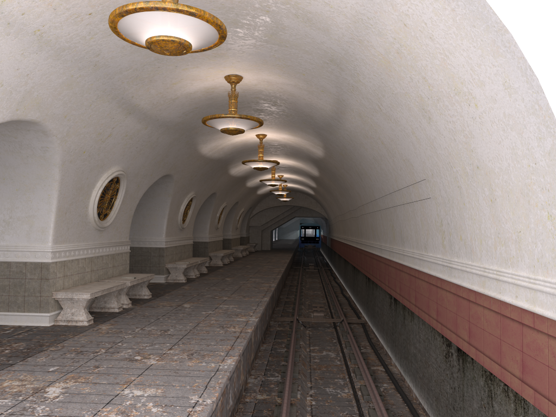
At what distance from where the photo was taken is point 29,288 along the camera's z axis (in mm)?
7433

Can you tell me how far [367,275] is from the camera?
42.5 ft

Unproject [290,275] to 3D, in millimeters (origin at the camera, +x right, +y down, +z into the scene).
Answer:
(699, 3675, 26392)

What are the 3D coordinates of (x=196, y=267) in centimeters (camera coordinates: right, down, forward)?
(-258, 186, 1518)

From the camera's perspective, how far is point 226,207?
21376 millimetres

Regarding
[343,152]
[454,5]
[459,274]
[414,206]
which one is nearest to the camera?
[454,5]

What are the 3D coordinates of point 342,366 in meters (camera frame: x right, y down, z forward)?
(1.27, 3.10, 9.43)

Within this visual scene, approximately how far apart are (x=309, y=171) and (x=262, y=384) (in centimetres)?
1141

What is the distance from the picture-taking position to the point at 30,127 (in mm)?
6341

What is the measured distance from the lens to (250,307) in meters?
9.37

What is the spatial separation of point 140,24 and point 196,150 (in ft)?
27.0

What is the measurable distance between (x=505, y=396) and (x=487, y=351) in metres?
0.39

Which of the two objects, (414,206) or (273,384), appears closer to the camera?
(414,206)

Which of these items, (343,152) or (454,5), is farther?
(343,152)

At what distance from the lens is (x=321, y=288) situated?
2199 cm

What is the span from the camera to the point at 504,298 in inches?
155

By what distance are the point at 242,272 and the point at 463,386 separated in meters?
11.8

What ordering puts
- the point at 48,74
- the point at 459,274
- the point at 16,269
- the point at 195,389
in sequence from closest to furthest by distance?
1. the point at 195,389
2. the point at 459,274
3. the point at 48,74
4. the point at 16,269

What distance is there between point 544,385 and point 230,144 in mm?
10880

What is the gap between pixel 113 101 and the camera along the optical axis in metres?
7.17

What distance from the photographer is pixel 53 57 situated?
5.40m

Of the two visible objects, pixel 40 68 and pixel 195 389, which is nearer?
pixel 195 389

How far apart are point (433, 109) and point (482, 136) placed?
2.77ft
